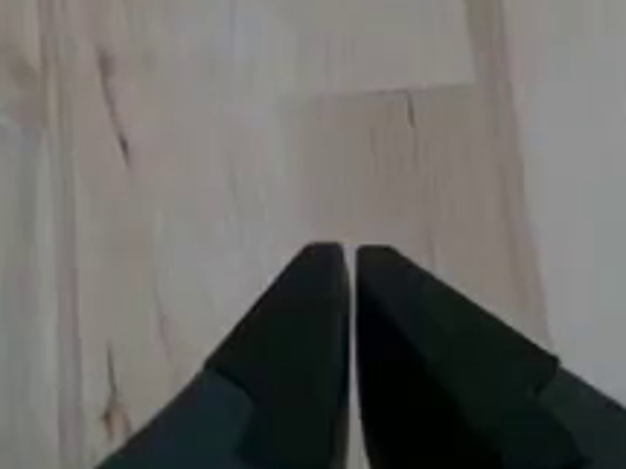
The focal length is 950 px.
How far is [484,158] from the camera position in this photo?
20.3 centimetres

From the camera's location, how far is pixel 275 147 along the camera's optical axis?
0.656 ft

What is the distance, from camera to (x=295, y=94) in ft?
0.664

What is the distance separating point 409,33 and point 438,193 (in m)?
0.037

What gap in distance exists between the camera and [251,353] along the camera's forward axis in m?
0.076

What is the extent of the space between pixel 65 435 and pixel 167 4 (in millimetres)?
93

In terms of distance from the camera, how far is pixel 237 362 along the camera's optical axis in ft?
0.246

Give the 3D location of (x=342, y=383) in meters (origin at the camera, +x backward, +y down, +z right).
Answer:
(-0.074, 0.011, 0.002)

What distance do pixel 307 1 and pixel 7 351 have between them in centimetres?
9.8

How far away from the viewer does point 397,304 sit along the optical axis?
8.8 centimetres

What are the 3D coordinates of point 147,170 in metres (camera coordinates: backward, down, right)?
(-0.197, -0.014, -0.035)

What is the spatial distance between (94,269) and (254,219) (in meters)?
0.034

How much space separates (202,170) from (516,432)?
0.140 meters

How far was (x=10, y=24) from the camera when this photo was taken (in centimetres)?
20.0

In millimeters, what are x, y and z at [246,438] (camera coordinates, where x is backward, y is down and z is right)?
(-63, 13, -5)

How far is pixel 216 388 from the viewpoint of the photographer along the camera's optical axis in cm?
7.0

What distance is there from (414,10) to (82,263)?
0.091 metres

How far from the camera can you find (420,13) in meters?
0.208
